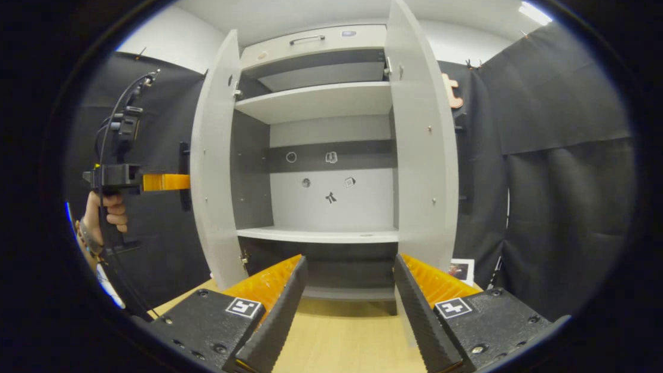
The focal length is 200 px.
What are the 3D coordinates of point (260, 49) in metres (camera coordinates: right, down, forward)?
(-0.257, -0.518, 0.456)

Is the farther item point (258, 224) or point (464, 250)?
point (464, 250)

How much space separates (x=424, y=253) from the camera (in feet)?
0.766

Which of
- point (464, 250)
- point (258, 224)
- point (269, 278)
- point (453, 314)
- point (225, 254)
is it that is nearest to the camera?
point (453, 314)

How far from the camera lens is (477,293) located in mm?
61

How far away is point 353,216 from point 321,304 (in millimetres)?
416

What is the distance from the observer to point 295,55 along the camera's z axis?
17.33 inches

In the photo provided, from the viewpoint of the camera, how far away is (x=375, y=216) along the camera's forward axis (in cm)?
72.4

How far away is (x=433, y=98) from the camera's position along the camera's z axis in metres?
0.173

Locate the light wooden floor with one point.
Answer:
(348, 346)

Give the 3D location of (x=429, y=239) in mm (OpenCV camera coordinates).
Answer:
(126, 79, 218)

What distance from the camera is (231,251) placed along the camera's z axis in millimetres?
452

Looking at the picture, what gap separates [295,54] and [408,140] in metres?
0.450

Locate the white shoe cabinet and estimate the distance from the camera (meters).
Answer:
(317, 101), 0.529 meters

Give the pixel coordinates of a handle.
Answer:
(307, 38)

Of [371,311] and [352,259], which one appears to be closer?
[371,311]

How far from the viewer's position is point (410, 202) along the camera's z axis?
32.9 cm

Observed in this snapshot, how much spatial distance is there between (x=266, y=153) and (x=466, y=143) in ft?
3.302

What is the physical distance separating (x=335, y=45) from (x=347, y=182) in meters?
0.552

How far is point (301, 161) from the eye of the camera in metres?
0.758
